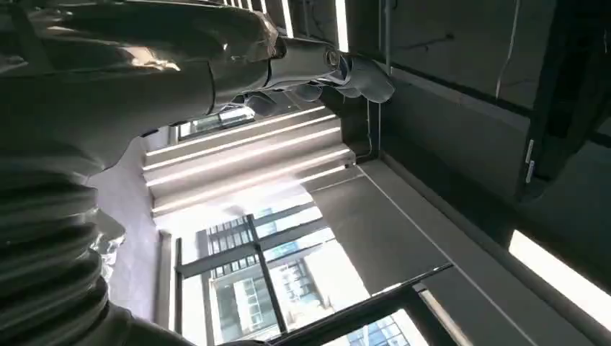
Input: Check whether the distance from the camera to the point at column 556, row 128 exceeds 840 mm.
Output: no
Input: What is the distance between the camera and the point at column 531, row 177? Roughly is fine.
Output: 672 mm
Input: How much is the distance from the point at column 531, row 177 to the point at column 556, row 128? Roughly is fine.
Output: 117 mm
